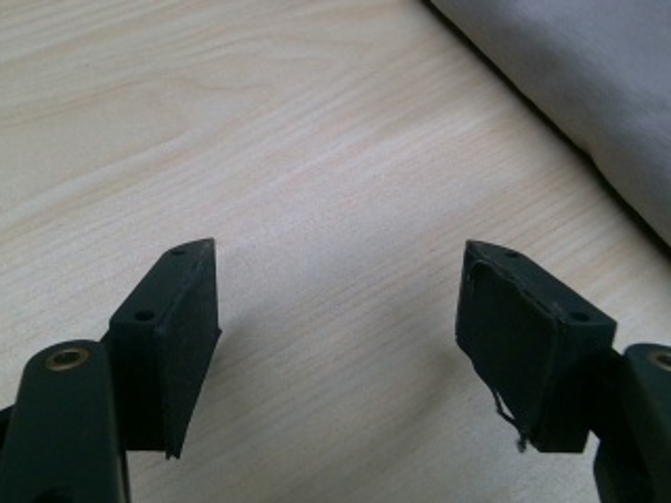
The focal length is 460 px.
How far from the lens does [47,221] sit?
0.119 metres

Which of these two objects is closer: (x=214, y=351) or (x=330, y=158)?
(x=214, y=351)

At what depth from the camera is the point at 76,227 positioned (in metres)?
0.119

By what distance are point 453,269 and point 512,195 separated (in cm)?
3.2

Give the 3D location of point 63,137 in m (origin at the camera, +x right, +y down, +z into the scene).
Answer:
(-0.083, -0.035, 0.133)

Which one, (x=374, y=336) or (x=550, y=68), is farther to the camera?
(x=550, y=68)

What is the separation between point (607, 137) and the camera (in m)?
0.130

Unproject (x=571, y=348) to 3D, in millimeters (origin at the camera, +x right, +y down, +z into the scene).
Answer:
(33, 14, 67)

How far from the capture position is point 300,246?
12.2cm

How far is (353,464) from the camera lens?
0.099 m

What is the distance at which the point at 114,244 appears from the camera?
11.8 cm

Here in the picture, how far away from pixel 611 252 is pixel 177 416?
120 mm

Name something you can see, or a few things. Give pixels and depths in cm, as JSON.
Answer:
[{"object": "cloth", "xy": [621, 95], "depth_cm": 12.8}]

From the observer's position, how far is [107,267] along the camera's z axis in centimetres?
11.5

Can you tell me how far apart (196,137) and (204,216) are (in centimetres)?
2.9

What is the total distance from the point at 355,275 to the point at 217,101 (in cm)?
7.4

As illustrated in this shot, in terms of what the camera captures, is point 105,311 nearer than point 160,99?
Yes

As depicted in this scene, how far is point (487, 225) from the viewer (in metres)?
0.131
